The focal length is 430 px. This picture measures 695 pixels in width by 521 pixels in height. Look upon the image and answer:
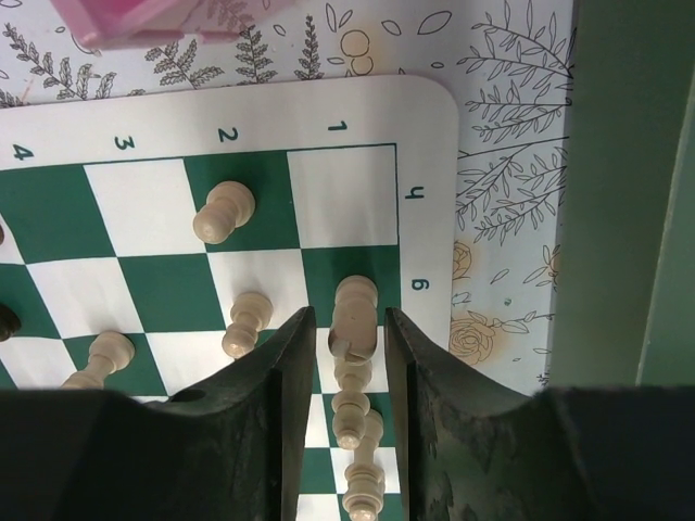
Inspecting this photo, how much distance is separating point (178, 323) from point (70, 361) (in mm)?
60

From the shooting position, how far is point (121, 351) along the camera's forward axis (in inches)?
7.14

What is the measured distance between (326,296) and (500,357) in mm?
81

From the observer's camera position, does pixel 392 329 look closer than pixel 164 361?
Yes

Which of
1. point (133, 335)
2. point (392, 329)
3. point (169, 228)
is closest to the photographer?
point (392, 329)

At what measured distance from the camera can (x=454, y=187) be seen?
0.491 ft

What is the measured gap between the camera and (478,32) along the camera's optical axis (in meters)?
0.13

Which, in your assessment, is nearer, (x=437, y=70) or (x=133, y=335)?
(x=437, y=70)

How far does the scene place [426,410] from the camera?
7.3 centimetres

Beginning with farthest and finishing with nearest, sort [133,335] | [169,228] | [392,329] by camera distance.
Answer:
[133,335] > [169,228] > [392,329]

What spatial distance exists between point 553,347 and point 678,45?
4.91 inches

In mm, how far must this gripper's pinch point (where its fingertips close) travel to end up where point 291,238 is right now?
38

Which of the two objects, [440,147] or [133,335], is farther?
[133,335]

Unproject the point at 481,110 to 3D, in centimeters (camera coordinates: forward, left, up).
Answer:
(13.8, -4.2, 5.1)

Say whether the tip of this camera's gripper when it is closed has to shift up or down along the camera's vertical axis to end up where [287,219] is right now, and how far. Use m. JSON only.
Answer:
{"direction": "up", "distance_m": 0.036}

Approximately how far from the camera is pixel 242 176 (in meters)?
0.15

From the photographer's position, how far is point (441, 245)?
0.16 metres

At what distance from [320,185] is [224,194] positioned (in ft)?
0.11

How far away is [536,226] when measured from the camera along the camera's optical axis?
15.6 centimetres

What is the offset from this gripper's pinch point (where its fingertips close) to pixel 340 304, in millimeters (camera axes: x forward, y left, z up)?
(6, 2, 5)

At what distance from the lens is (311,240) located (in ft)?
0.53

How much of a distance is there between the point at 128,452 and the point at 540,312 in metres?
0.17

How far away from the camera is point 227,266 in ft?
0.55

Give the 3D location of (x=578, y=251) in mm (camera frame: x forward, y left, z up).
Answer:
(142, -76, 5)

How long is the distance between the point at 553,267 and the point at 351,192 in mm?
83

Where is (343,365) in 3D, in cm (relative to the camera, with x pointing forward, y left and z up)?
(18.0, 0.3, -4.2)

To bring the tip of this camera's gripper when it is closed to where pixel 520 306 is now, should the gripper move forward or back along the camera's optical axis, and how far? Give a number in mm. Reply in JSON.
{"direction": "forward", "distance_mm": 23}
